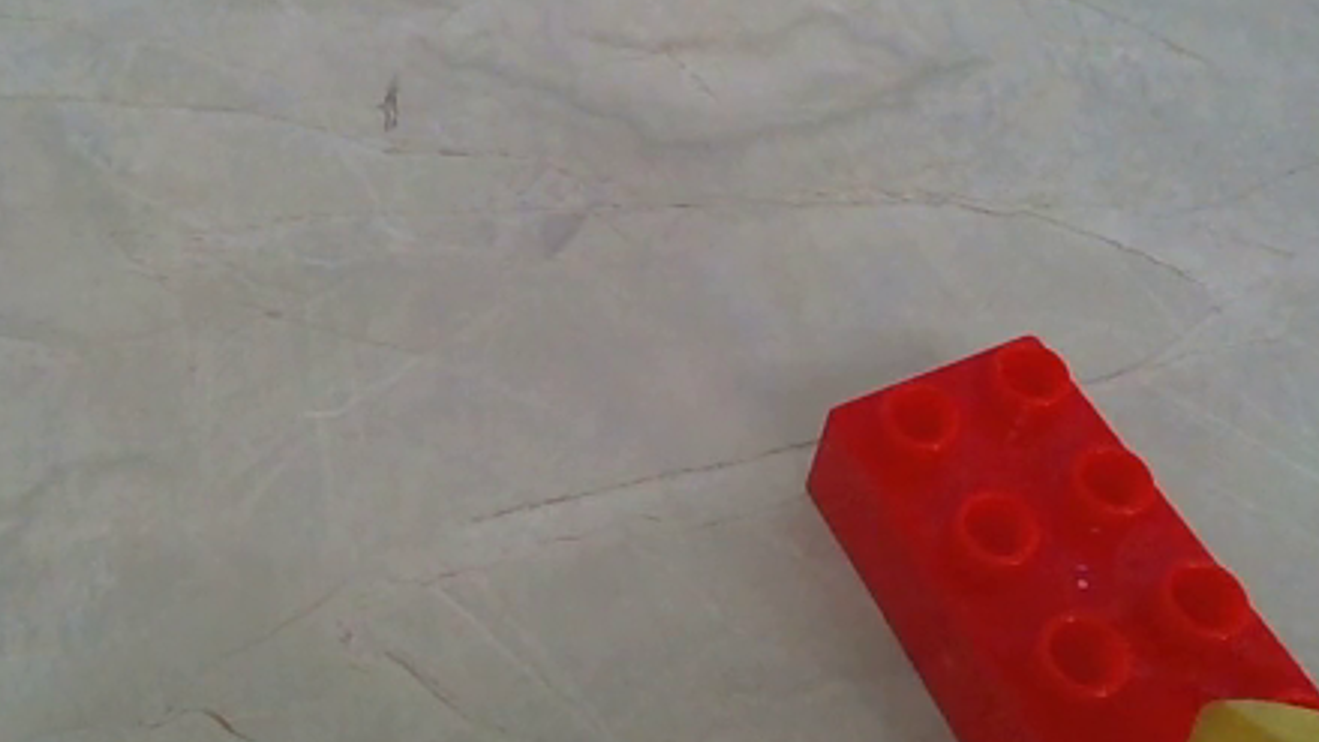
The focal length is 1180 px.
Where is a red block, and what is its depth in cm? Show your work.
Position in the image: (1062, 620)
Edges: (934, 700), (1200, 542)
Span in pixels = √((1200 − 934)² + (700 − 542)²) = 309 px
Physical span ≈ 3.6 cm
Distance from the camera = focal length × physical span ÷ span in pixels = 1180 × 3.6 ÷ 309 = 13.7 cm
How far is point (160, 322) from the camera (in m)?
0.180
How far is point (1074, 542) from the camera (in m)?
0.135
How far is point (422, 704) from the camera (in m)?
0.145
